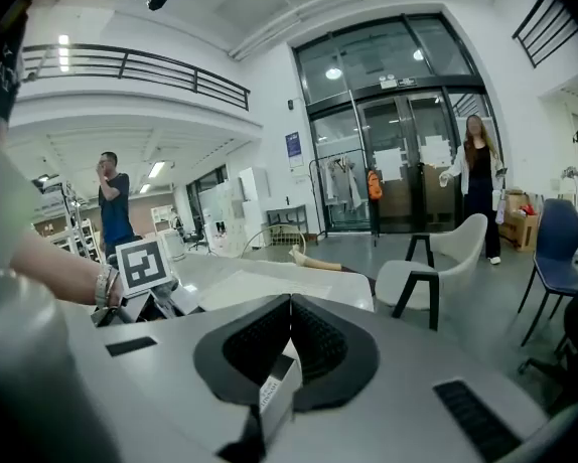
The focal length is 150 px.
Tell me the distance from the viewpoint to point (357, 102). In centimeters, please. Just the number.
204
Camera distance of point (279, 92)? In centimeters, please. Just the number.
243
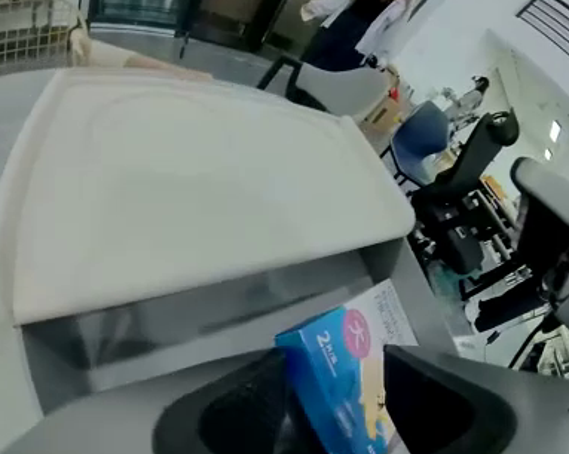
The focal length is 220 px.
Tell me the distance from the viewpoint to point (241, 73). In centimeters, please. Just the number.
201
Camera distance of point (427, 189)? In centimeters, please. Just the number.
109
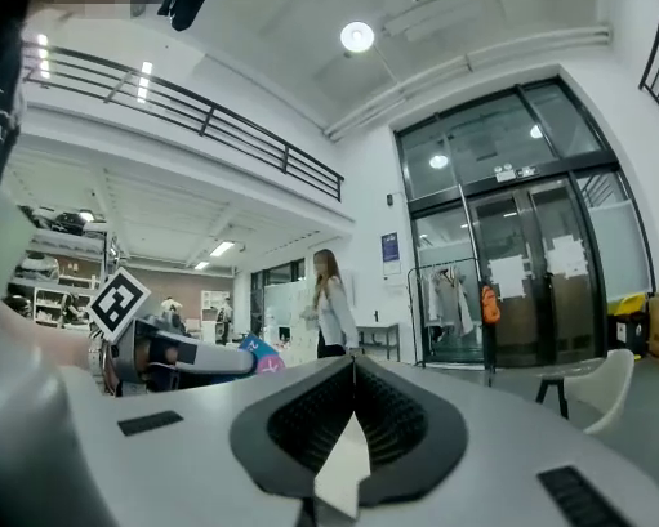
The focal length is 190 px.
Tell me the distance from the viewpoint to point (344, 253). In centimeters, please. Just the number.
364
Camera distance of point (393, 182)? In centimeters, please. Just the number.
308
